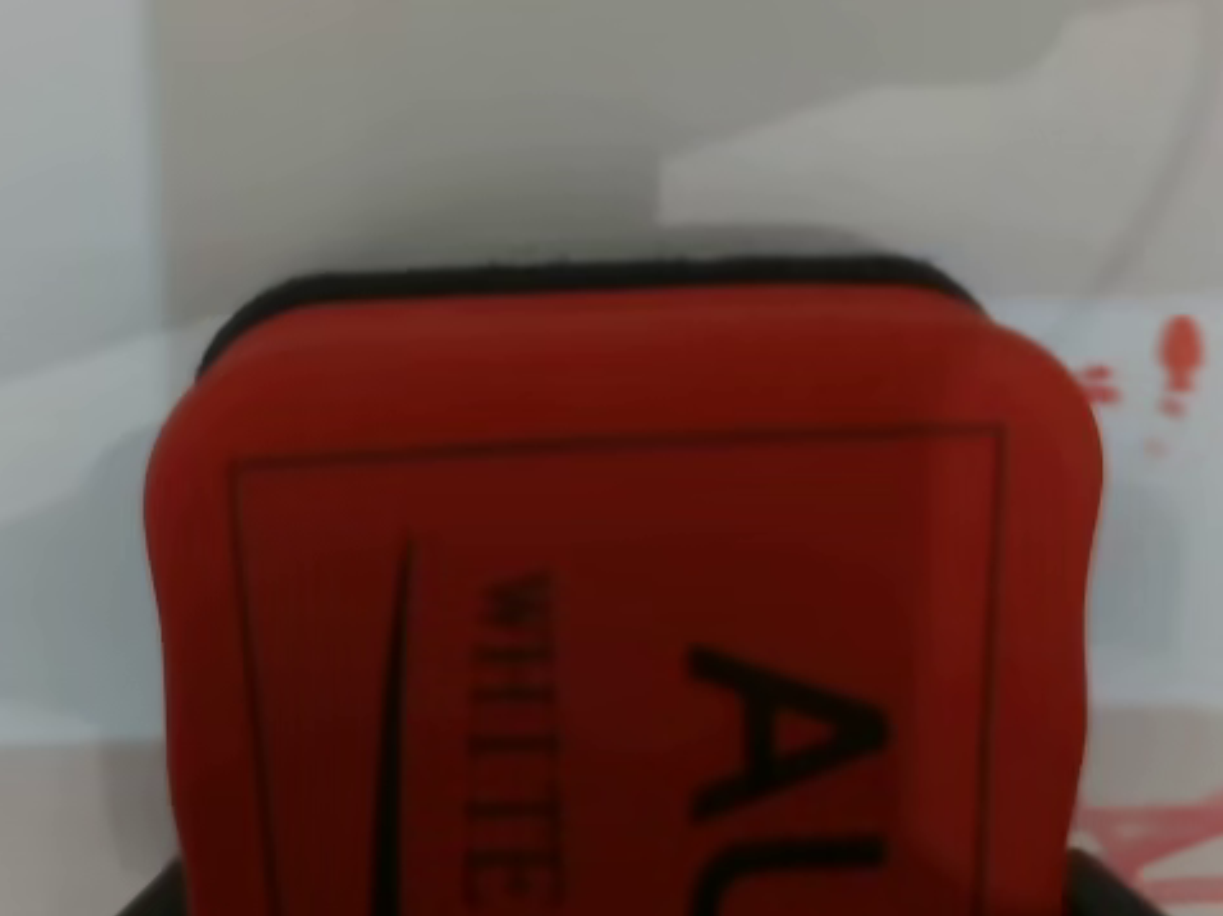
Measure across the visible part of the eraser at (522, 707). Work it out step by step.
True span: about 5.1 cm
Edges: (167, 707), (1086, 707)
Apparent span = 1086 - 167 = 919 px
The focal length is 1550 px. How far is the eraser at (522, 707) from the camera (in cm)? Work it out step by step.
Distance from the camera = focal length * true span / apparent span = 1550 * 5.1 / 919 = 8.6 cm
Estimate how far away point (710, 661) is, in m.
0.085
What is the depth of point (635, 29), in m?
0.098
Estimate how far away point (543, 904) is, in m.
0.088
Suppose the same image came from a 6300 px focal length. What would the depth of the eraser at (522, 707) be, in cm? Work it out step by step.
Distance from the camera = focal length * true span / apparent span = 6300 * 5.1 / 919 = 35.0 cm
